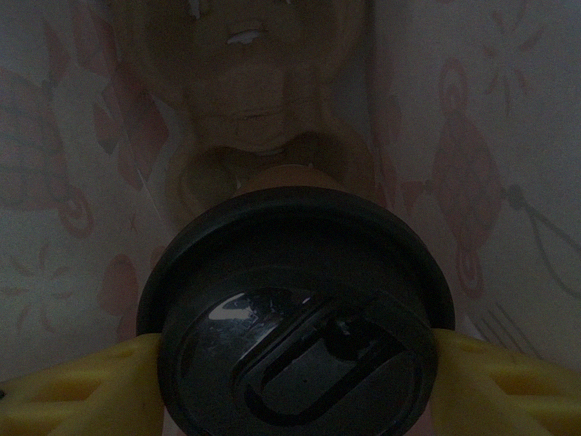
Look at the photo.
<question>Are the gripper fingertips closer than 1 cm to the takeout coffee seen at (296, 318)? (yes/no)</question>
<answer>No</answer>
